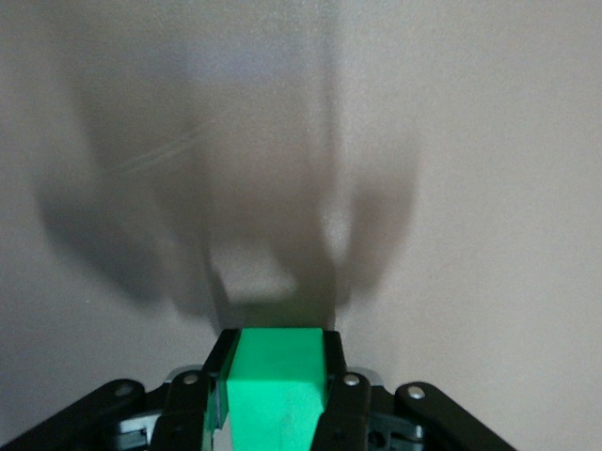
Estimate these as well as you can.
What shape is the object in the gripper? It is a block with flat faces and straight edges, like a cube.
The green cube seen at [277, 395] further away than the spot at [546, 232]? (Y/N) N
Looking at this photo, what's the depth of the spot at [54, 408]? 6.8 inches
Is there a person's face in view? No, there isn't.
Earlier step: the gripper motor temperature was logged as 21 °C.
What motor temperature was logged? 21 °C
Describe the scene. A black gripper holds a bright green block between its fingers at the bottom of the view. Behind it is a plain, pale greyish surface with soft, overlapping shadows and little else on it.
